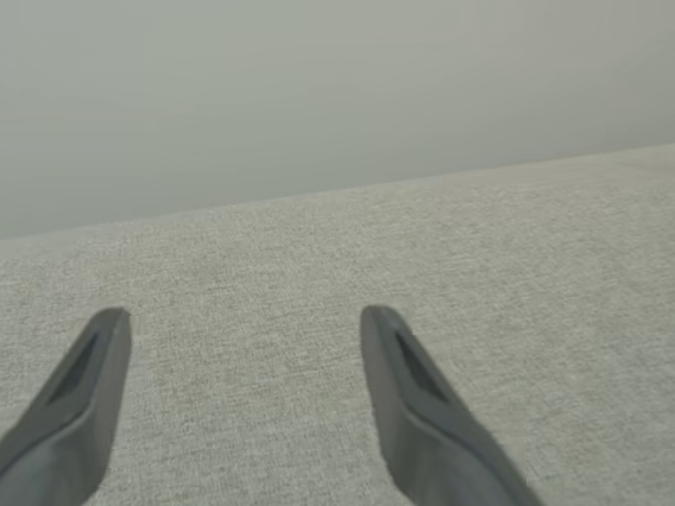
(1) So how far away from us is the spot at pixel column 294, row 23 in this picture? Give it in m. Digits only.
Solution: 0.48
(2) So how far away from us is the spot at pixel column 371, row 12 in this picture? Give it in m. Digits only.
Solution: 0.50
(3) So how far away from us is the spot at pixel column 661, row 1 in this picture? Give it in m. Digits only.
Solution: 0.57
(4) So how far away from us is the spot at pixel column 650, row 48 in this picture? Give it in m. Digits only.
Solution: 0.60
(5) So how far away from us is the spot at pixel column 138, row 57 in this picture? Give it in m. Digits only.
Solution: 0.46
(6) So how far away from us is the spot at pixel column 142, row 78 in this picture? Give it in m. Digits only.
Solution: 0.47
(7) Where along the depth axis is the spot at pixel column 84, row 84, counting from the camera? Give it in m. Digits only.
Solution: 0.45
(8) Compute the norm of the vector from the spot at pixel column 661, row 1 to the spot at pixel column 294, row 23. Give it in m. Digits only.
Solution: 0.33
